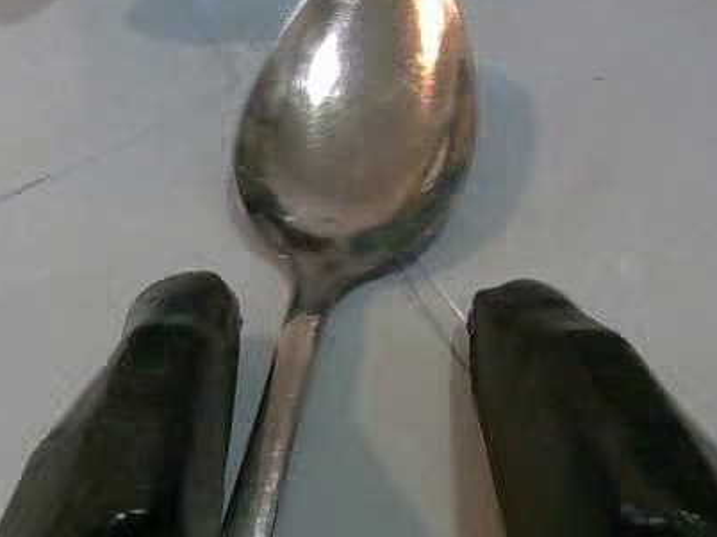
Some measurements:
camera-nearest of the surface at (213, 77) and the surface at (241, 225) = surface at (241, 225)
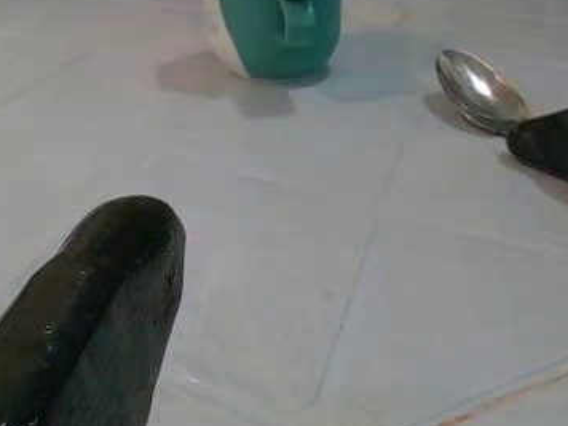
camera-nearest of the surface at (142, 134) and the surface at (270, 391) = surface at (270, 391)
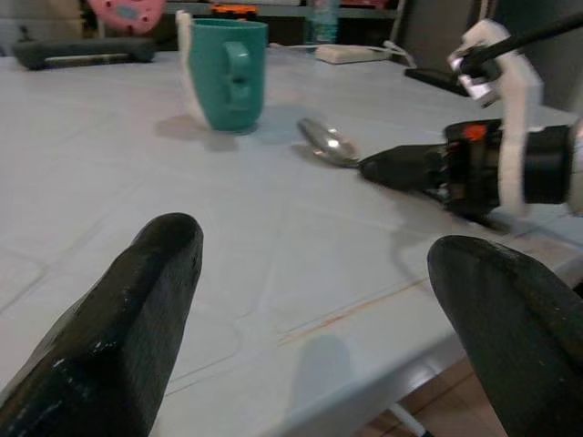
camera-nearest of the mug at pixel (225, 72) and the surface at (97, 121) = mug at pixel (225, 72)
